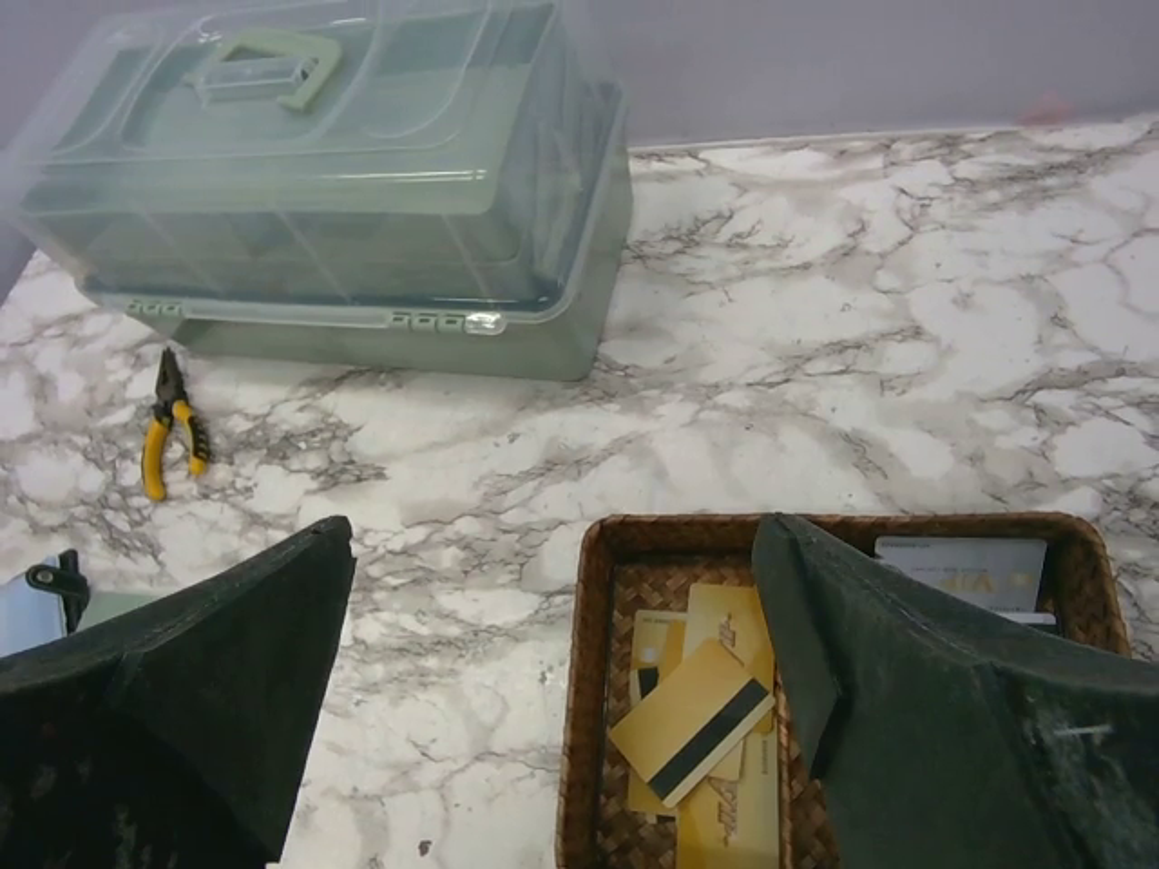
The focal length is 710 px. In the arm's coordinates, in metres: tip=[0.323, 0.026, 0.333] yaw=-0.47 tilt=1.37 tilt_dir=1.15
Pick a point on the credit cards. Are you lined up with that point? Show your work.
Credit cards: at (699, 714)
Spot straight below the gripper: (705, 714)
Offset right in the image ~ -0.003 m
Offset up in the image ~ 0.000 m
Image right, in the arm's axes = (cos(yaw), sin(yaw)) = (cos(-0.47), sin(-0.47)) = (0.892, -0.453)
Image up, in the arm's axes = (-sin(yaw), cos(yaw)) = (0.453, 0.892)
Move = offset right * image right + offset up * image up = -0.003 * (0.892, -0.453) + 0.000 * (0.453, 0.892) = (-0.003, 0.001) m
New position = tip + move = (0.323, 0.026) + (-0.003, 0.001) = (0.320, 0.027) m
Distance to move = sqrt((-0.003)**2 + 0.001**2) = 0.003 m
Lined up (within 0.02 m)? 0.003 < 0.02, so yes
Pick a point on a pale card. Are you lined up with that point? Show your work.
Pale card: at (958, 569)
Spot straight below the gripper: (705, 714)
Offset right in the image ~ 0.149 m
Offset up in the image ~ 0.067 m
Image right, in the arm's axes = (cos(yaw), sin(yaw)) = (cos(-0.47), sin(-0.47)) = (0.892, -0.453)
Image up, in the arm's axes = (-sin(yaw), cos(yaw)) = (0.453, 0.892)
Move = offset right * image right + offset up * image up = 0.149 * (0.892, -0.453) + 0.067 * (0.453, 0.892) = (0.163, -0.008) m
New position = tip + move = (0.323, 0.026) + (0.163, -0.008) = (0.486, 0.018) m
Distance to move = sqrt(0.163**2 + (-0.008)**2) = 0.163 m
Lined up (within 0.02 m)? 0.163 >= 0.02, so no
